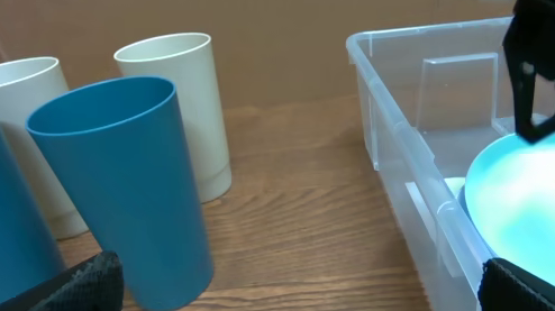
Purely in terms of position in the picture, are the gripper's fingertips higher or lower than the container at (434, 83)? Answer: In the picture, the gripper's fingertips appear lower than the container at (434, 83).
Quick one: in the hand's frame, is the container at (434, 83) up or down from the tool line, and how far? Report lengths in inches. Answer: Shift 2.1 in down.
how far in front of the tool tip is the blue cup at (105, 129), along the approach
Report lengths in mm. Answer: Still 111 mm.
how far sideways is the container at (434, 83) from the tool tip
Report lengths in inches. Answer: About 5.9 in right, I think.
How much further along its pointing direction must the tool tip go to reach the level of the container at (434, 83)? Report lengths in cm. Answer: Roughly 34.2 cm.
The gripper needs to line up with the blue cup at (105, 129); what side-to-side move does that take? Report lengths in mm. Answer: Close to 109 mm left.
